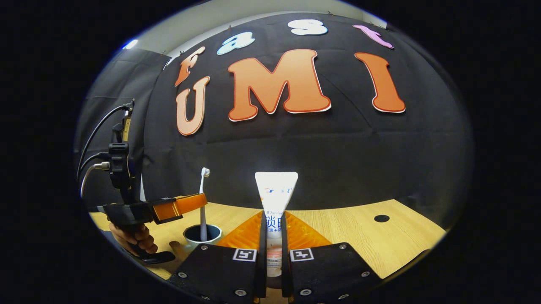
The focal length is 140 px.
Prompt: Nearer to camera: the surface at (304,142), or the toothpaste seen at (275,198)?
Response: the toothpaste seen at (275,198)

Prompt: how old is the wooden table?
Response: Can't tell the table's age from the photo.

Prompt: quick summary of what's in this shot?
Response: A fisheye view of a gripper holding a white tube over a wooden table, with a toothbrush in a cup, another gripper held by a hand on the left, and big "Fast UMI" letters on a dark backdrop.

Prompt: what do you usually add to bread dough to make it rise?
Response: yeast

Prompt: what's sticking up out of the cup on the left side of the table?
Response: a toothbrush

